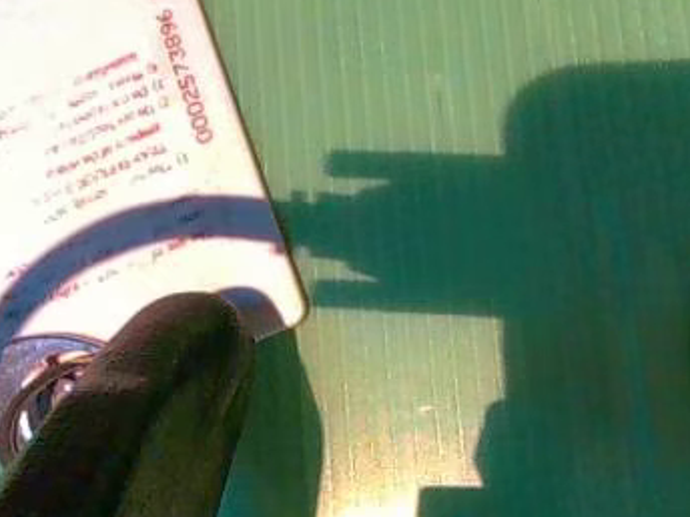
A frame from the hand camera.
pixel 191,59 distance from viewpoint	12 cm
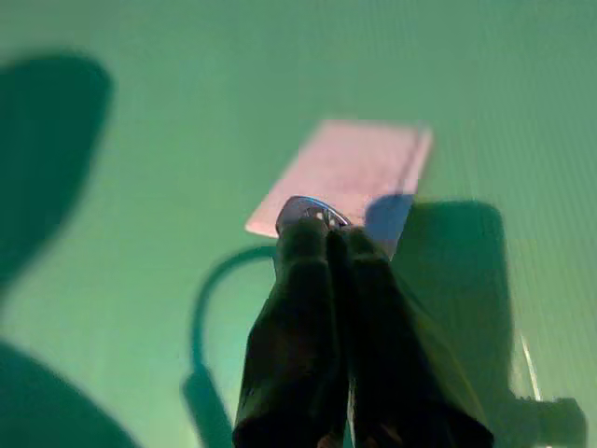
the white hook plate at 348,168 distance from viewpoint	16 cm
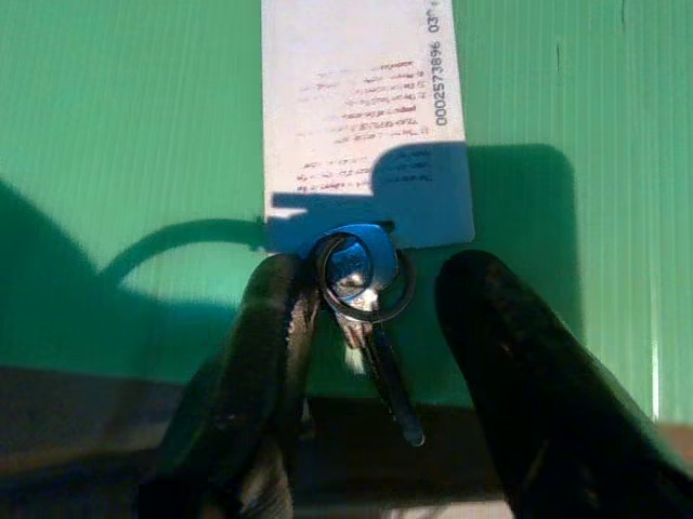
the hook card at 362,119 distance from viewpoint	11 cm
